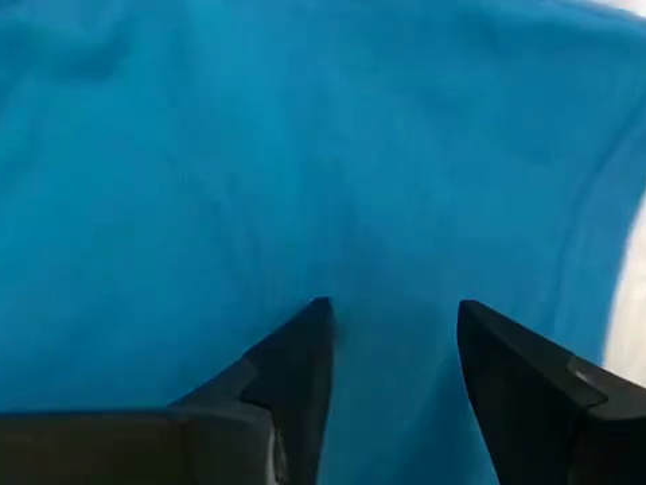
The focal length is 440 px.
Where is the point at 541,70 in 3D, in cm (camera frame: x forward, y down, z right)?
(13.5, -5.5, 7.1)

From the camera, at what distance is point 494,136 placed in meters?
0.131

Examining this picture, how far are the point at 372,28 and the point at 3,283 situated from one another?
121 millimetres

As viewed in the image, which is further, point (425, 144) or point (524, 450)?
point (425, 144)

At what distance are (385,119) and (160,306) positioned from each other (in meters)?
0.081

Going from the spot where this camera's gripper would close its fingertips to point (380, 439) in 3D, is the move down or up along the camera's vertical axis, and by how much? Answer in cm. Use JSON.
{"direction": "down", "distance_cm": 3.2}

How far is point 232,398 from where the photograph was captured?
0.204 feet

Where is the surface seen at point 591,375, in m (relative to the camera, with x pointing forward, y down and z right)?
(0.064, 0.020, 0.041)

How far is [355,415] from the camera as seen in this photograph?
114mm

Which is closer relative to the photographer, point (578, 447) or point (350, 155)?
point (578, 447)

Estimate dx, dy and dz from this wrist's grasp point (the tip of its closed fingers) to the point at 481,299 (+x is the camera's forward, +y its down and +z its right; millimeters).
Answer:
(15, -4, 28)

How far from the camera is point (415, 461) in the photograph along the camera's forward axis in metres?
0.114

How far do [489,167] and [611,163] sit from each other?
1.73 inches

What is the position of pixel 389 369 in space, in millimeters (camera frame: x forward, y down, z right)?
(117, 35, 18)

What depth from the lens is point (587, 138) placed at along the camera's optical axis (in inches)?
5.29

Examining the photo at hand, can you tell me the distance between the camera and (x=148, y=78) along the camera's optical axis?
0.122 m

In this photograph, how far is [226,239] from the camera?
4.67 inches

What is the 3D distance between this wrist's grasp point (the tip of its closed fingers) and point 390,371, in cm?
1.7

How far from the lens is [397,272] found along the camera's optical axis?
12.1 centimetres

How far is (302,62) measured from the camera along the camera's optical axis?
0.419ft

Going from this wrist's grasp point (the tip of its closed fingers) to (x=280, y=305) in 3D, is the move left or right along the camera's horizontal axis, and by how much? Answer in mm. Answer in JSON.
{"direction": "left", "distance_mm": 29}

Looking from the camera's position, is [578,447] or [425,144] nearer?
[578,447]

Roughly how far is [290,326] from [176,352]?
40 mm

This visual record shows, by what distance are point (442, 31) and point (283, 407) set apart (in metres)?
0.122

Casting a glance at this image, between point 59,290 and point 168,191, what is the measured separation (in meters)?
0.036
